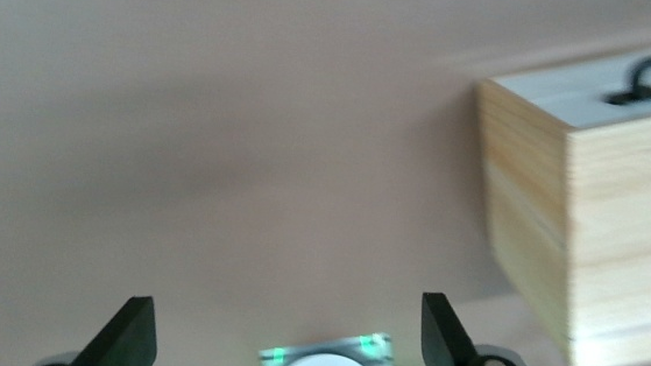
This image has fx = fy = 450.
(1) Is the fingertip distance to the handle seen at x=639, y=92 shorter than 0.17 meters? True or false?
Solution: false
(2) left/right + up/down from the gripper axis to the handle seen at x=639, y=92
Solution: right by 0.288 meters and up by 0.076 meters
